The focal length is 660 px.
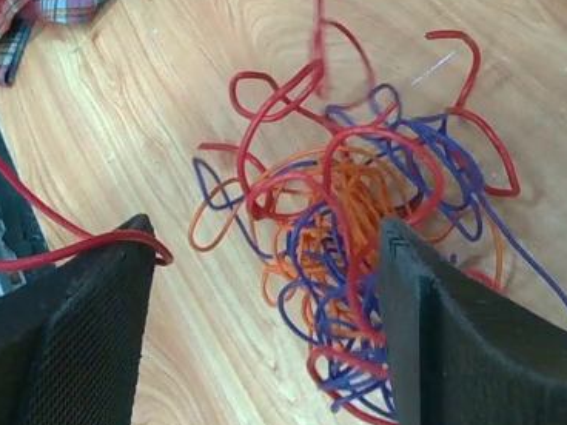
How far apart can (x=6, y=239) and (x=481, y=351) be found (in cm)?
36.2

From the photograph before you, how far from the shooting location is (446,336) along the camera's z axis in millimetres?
87

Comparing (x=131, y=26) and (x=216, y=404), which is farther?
(x=131, y=26)

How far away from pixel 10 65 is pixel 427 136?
0.28 metres

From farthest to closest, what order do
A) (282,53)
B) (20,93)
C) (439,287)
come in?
1. (20,93)
2. (282,53)
3. (439,287)

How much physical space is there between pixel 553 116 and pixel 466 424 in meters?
0.19

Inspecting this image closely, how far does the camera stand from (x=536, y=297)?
0.776 feet

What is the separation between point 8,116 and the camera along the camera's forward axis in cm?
40.8

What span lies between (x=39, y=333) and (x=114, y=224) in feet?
0.87

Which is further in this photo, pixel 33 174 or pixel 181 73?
pixel 33 174

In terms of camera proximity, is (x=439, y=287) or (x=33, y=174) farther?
(x=33, y=174)

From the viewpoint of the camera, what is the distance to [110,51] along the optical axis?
37.4 centimetres

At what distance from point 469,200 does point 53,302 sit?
0.19 meters

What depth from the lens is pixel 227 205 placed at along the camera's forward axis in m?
0.31

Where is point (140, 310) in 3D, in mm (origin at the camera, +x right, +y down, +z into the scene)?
(-29, 20, 138)

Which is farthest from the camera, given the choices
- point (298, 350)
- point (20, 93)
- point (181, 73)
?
point (20, 93)

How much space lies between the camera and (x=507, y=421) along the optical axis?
0.06m

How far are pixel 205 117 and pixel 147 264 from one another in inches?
7.78

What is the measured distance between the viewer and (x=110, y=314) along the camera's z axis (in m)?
0.11

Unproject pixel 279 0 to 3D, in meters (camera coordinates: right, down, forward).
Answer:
(-0.002, -0.105, 0.320)

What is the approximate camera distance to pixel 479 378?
0.237 feet

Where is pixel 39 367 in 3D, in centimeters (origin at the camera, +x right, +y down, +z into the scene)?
(-3.0, 1.9, 8.3)

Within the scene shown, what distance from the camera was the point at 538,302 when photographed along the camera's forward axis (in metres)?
0.24
